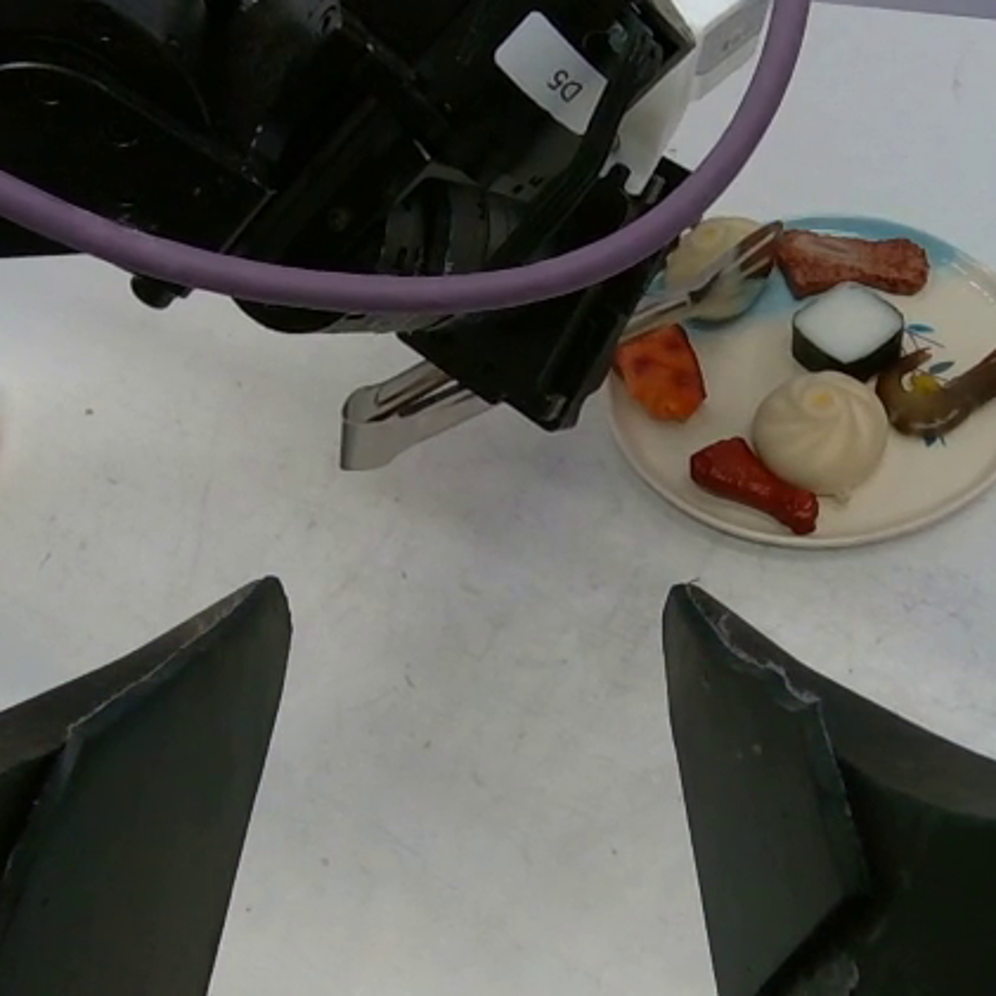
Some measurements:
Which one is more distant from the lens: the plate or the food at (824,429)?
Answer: The more distant is the plate.
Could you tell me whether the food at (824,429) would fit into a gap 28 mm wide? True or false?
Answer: false
